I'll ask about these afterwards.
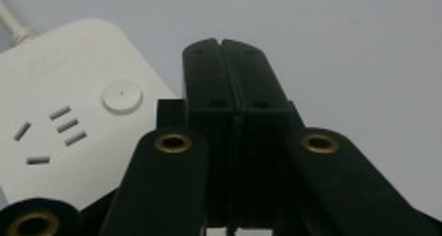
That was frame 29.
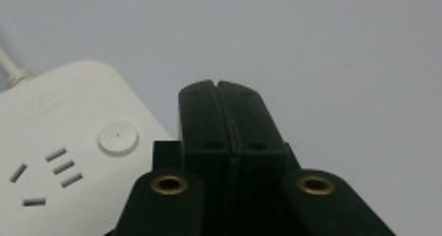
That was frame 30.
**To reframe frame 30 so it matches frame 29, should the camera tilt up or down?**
down

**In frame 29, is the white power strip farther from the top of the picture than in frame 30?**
no

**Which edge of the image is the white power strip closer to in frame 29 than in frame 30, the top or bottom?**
top

